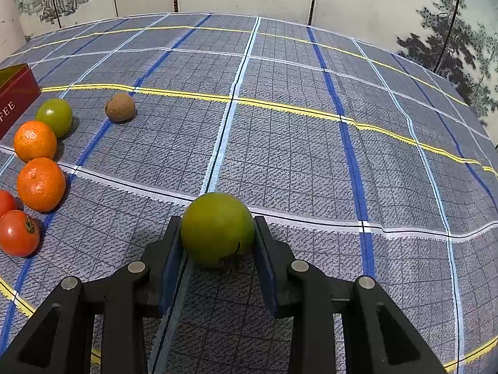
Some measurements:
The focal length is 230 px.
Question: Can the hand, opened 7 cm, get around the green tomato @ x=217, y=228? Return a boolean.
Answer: true

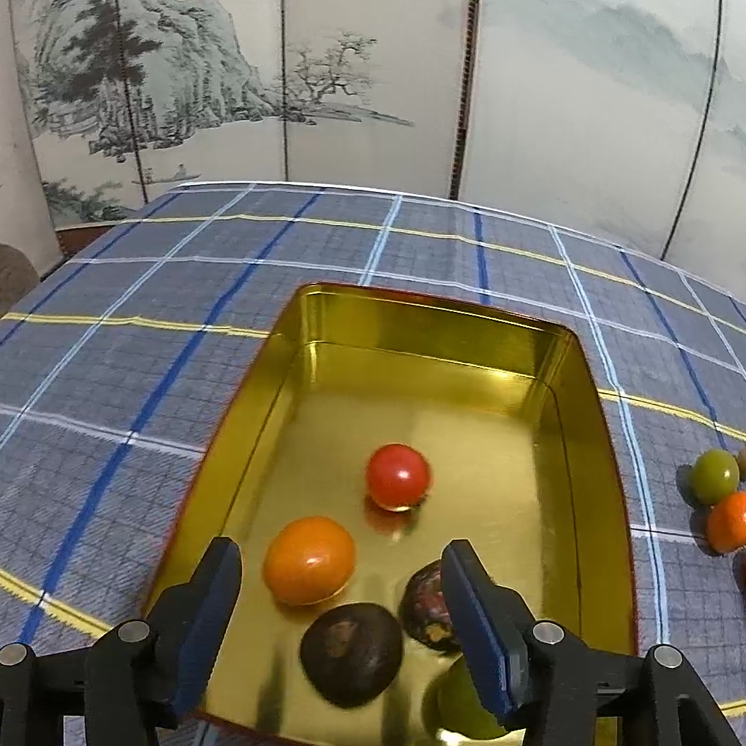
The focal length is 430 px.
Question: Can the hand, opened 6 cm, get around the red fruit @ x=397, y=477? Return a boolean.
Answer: true

